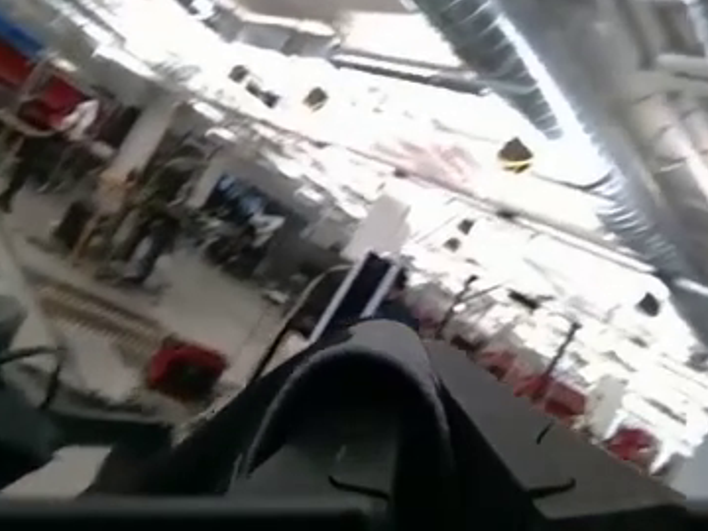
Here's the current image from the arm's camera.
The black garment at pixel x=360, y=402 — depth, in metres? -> around 0.08m
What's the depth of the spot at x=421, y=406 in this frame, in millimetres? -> around 82mm
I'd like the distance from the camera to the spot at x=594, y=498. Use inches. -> around 2in
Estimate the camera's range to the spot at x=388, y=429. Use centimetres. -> around 7cm
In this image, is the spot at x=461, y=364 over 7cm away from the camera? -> yep
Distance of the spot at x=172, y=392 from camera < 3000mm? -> nope
